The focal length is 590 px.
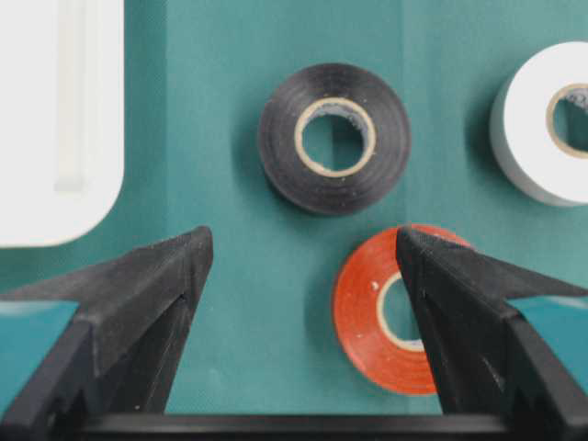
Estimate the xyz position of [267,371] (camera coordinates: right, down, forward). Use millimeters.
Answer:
(-7, 71, 268)

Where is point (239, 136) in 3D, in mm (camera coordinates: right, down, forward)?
(-21, -38, 279)

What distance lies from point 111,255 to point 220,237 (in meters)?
0.051

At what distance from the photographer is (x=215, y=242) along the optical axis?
0.897 feet

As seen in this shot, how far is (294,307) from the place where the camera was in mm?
272

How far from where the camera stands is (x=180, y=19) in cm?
28.4

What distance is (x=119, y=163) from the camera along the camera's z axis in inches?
9.40

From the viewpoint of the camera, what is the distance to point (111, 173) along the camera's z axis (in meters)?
0.238

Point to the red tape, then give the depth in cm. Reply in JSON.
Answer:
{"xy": [391, 312], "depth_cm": 27.5}

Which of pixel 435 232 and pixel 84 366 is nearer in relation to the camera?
pixel 84 366

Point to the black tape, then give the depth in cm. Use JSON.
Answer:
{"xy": [334, 137], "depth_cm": 28.2}

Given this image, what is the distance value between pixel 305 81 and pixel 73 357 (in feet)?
0.653

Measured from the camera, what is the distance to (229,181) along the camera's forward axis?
10.89 inches

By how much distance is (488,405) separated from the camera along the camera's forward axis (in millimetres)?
117

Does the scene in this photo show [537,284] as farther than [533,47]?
No

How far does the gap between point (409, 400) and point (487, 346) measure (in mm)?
185

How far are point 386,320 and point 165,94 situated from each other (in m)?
0.150

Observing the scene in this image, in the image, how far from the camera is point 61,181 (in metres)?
0.270

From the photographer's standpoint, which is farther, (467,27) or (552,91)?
(467,27)
